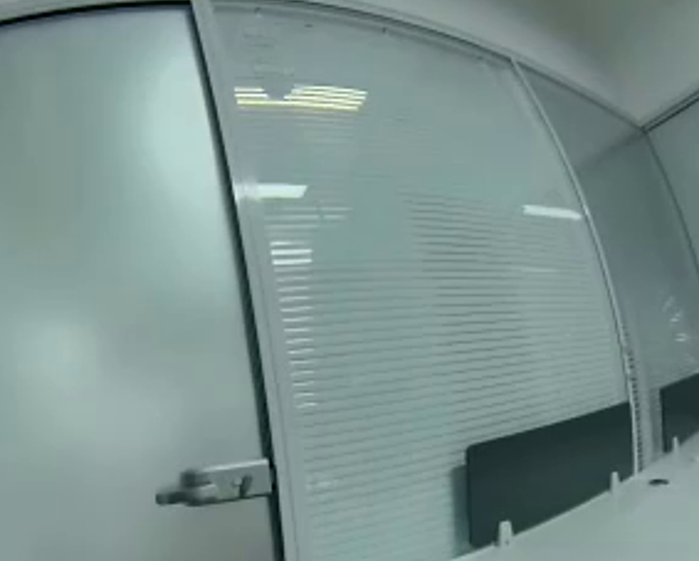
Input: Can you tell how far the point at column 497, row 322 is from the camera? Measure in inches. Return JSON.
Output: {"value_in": 40.1}
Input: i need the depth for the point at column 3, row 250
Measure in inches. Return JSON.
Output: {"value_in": 21.3}
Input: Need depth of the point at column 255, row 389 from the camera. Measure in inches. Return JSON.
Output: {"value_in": 26.7}
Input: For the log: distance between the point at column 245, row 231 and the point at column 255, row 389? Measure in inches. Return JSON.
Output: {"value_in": 12.6}
